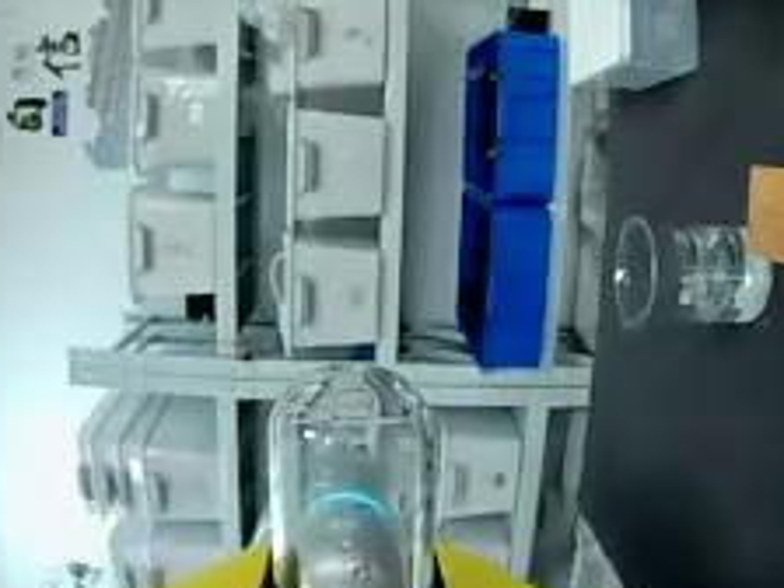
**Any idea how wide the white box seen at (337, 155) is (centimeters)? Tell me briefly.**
roughly 23 cm

